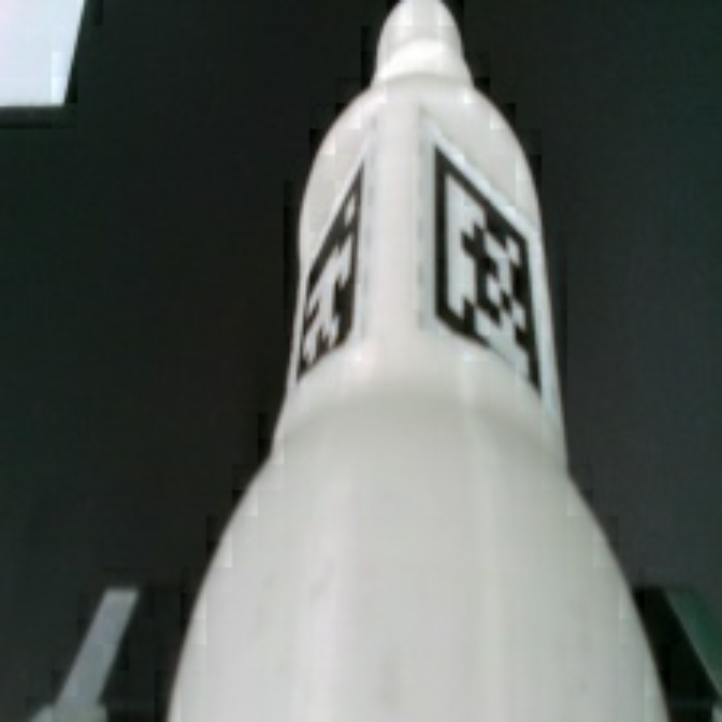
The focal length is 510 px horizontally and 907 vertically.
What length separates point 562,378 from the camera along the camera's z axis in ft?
0.386

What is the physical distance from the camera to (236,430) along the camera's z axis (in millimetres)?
114

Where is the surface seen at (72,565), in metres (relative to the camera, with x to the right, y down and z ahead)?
(-0.060, 0.024, 0.105)

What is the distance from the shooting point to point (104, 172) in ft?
0.441

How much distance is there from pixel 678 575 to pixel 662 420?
20 millimetres

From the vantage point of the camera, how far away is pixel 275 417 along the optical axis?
114 millimetres

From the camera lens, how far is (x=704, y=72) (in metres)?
0.145

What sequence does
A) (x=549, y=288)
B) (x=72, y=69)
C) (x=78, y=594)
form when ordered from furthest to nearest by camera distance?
(x=72, y=69), (x=549, y=288), (x=78, y=594)

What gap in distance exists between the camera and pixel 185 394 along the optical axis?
11.6 cm

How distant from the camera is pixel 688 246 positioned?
5.04 inches

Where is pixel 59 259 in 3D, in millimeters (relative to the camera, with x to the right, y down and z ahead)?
(-76, -13, 127)

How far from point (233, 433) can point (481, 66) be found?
90 mm

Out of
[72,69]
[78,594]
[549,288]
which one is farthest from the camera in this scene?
[72,69]

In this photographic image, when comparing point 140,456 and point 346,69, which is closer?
point 140,456

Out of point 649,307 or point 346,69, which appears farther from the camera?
point 346,69

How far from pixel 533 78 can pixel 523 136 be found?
0.043 feet

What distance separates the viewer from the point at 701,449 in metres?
0.113

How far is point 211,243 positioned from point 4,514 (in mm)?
55

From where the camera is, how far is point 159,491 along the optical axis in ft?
0.360

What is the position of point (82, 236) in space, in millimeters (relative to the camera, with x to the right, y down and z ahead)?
(-71, -17, 129)

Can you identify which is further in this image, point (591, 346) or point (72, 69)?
point (72, 69)

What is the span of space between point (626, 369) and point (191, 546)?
3.92 inches

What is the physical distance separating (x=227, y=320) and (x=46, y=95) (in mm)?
70
